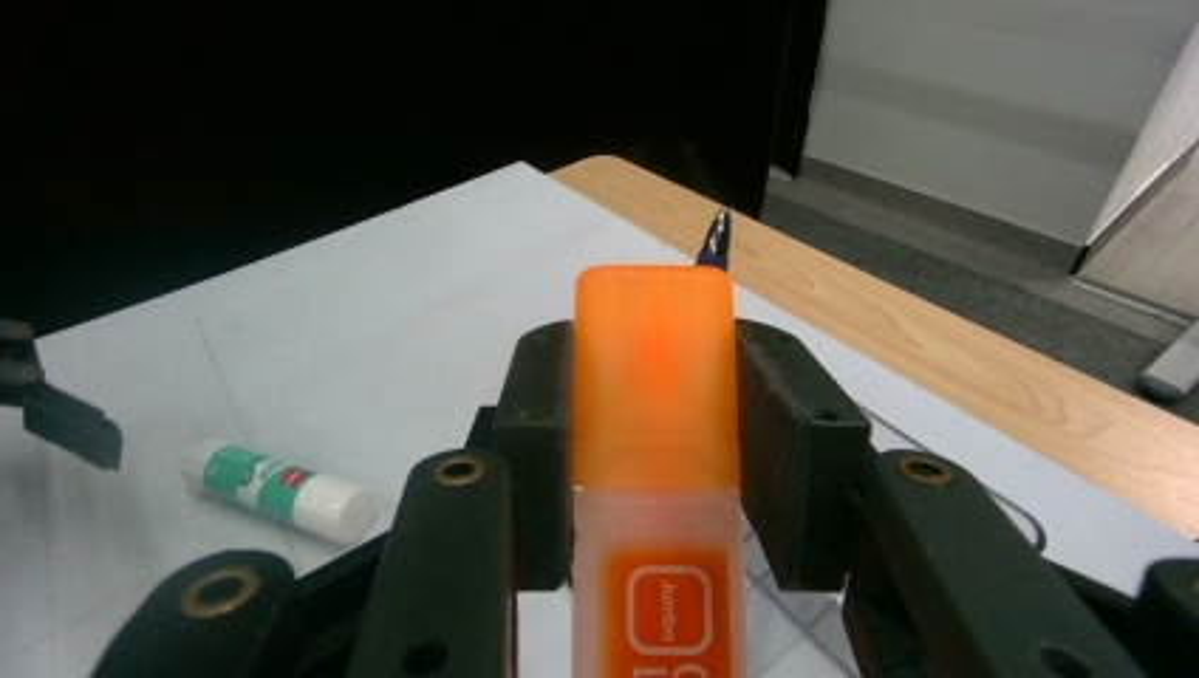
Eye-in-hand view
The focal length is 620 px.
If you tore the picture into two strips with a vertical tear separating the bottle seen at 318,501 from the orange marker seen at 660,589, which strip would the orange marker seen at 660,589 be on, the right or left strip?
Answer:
right
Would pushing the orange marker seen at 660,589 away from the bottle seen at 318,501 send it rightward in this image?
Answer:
yes
